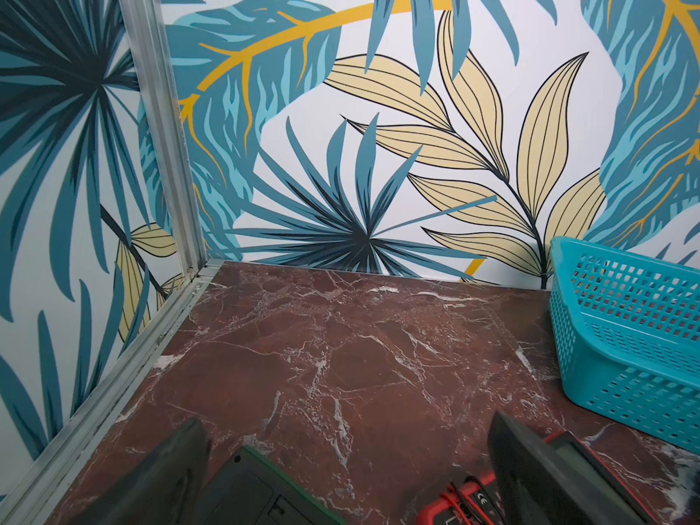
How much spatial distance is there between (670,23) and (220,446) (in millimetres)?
710

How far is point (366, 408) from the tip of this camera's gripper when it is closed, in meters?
0.25

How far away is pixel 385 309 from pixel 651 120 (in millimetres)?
473

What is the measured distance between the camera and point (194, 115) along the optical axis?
44.1cm

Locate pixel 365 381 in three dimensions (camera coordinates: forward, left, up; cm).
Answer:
(35.0, -1.9, -13.2)

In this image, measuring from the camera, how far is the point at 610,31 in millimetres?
387

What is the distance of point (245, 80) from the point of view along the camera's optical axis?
418 mm

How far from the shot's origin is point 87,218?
333 mm

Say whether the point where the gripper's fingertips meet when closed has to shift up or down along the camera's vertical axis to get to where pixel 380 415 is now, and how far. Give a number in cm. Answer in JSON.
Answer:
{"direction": "down", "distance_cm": 10.4}

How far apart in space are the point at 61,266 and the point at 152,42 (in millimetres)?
285

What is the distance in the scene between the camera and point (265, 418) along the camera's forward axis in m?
0.30

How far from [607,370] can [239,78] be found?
555mm

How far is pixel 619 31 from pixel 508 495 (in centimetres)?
55.2

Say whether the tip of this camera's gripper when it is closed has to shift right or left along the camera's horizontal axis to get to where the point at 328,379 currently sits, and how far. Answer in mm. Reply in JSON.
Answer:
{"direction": "left", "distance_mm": 25}

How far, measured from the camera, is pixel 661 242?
0.53m

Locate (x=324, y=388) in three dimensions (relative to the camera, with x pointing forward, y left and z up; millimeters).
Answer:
(337, 29, -135)

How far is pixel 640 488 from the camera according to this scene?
28.2cm

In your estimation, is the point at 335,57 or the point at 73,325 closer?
the point at 73,325

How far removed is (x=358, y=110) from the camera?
1.426ft

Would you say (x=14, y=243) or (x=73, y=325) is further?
(x=73, y=325)

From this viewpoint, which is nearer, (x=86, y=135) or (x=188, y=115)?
(x=86, y=135)

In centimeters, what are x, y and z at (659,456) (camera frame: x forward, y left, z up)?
(30.9, -32.3, -18.9)

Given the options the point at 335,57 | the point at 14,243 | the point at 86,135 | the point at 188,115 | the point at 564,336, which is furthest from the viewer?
the point at 188,115

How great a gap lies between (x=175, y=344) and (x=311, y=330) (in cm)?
17.0

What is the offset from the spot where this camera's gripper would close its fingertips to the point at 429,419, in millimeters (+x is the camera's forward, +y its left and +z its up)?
(223, -86, -109)

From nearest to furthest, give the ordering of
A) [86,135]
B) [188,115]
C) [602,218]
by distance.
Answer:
[86,135], [188,115], [602,218]

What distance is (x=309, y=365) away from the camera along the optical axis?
362mm
